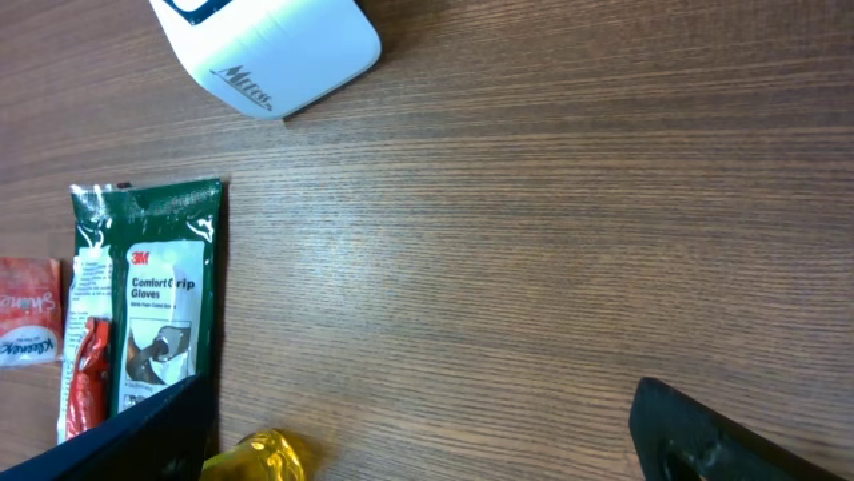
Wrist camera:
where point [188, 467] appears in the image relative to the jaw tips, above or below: below
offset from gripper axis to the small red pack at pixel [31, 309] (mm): left 271; down 95
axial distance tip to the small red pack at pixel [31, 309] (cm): 17
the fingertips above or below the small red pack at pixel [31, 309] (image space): below
